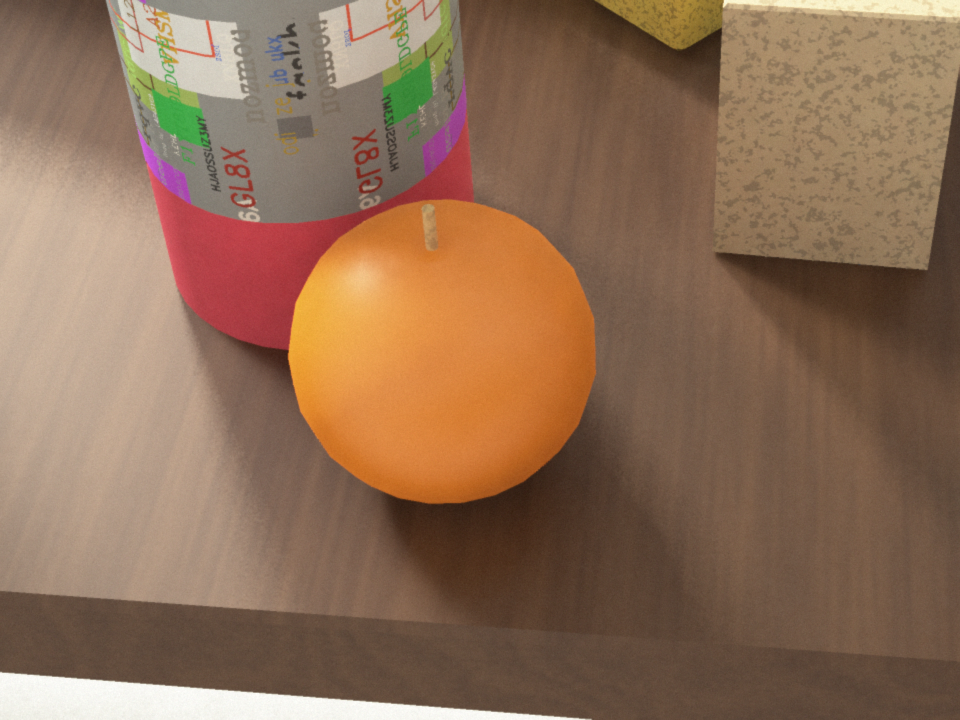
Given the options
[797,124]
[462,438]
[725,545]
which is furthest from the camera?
[797,124]

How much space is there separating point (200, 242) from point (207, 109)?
0.141 ft

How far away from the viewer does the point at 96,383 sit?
1.414ft

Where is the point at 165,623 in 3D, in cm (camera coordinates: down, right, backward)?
(5.5, -6.6, -38.7)

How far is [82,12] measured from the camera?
21.09 inches

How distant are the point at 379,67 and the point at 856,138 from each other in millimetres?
110

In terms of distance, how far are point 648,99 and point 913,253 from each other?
9.1 centimetres

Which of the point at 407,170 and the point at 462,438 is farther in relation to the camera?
the point at 407,170

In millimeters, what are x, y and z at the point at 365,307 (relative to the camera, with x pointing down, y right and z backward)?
(-10, -22, -364)

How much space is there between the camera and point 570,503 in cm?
39.8

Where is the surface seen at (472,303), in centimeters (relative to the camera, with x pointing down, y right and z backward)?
(-1.1, -0.1, -36.1)

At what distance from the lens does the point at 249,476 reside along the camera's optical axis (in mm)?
408

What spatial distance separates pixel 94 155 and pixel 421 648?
0.592ft

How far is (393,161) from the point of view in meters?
0.403

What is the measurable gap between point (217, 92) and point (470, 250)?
63 millimetres

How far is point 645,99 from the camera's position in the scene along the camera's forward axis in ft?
1.615

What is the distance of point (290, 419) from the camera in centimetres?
41.9

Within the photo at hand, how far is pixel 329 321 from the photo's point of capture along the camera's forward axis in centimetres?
36.8

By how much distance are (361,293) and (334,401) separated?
0.073ft

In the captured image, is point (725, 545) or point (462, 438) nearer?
point (462, 438)

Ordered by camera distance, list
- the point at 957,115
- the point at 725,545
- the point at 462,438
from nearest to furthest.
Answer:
the point at 462,438 < the point at 725,545 < the point at 957,115

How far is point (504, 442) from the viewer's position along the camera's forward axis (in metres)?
0.367

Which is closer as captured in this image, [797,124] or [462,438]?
[462,438]
